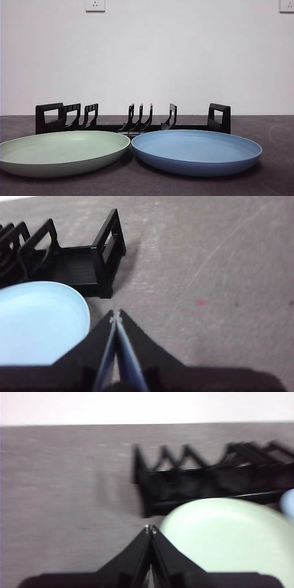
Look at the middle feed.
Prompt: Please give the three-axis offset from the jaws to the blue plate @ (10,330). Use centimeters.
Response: left 13.6 centimetres / down 12.3 centimetres / forward 17.3 centimetres

